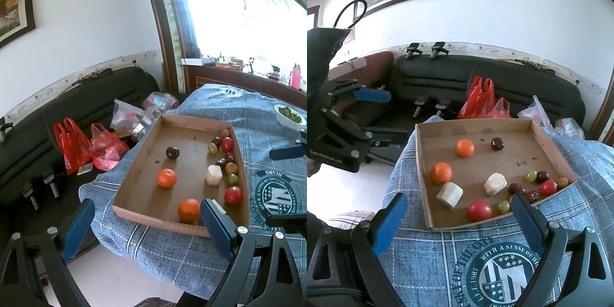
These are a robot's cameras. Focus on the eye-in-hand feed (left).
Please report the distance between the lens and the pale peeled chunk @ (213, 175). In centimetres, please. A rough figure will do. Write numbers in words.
twenty-four centimetres
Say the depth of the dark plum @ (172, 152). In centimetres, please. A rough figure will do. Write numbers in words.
thirty centimetres
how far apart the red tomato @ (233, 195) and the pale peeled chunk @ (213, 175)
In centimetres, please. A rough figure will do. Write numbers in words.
five centimetres
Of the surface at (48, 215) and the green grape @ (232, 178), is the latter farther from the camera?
no
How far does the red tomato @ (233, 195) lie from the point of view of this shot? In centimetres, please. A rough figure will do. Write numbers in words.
twenty centimetres
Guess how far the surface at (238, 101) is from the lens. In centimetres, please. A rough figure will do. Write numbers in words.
fifty-six centimetres
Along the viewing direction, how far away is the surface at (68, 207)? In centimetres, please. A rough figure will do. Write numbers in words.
sixty-five centimetres
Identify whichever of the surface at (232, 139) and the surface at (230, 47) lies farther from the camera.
the surface at (230, 47)
